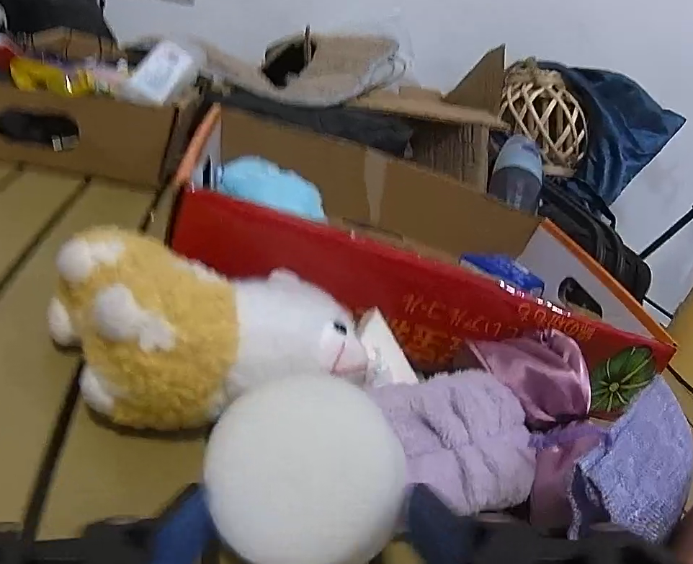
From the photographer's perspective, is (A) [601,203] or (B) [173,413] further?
(A) [601,203]

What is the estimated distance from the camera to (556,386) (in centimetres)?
22.8

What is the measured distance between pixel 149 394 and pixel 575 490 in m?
0.155

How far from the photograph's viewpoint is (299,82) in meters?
0.581

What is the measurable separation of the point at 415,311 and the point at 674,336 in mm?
415

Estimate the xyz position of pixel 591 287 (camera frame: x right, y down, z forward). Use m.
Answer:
(0.204, -0.001, 0.415)

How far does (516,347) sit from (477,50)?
2.842ft

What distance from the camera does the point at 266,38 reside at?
897mm

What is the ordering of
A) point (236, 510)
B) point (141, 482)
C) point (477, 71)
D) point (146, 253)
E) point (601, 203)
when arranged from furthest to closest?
point (601, 203) → point (477, 71) → point (146, 253) → point (141, 482) → point (236, 510)

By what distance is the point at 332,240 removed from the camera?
9.61 inches

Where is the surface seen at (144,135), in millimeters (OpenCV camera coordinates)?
(-148, -114, 374)

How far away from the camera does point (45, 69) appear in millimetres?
362

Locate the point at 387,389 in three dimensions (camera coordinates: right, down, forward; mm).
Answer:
(15, 38, 190)

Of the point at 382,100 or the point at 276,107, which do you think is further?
the point at 382,100

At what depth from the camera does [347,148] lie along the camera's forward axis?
45.0cm

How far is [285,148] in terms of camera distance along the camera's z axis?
0.440 metres

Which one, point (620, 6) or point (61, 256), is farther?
point (620, 6)

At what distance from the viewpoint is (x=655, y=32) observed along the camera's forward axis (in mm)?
969

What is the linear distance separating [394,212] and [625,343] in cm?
24.2

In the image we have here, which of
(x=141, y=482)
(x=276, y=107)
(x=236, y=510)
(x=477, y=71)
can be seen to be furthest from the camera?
(x=477, y=71)

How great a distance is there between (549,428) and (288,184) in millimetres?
250

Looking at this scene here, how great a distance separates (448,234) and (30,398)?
0.396 meters

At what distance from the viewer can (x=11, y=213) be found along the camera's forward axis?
295 millimetres
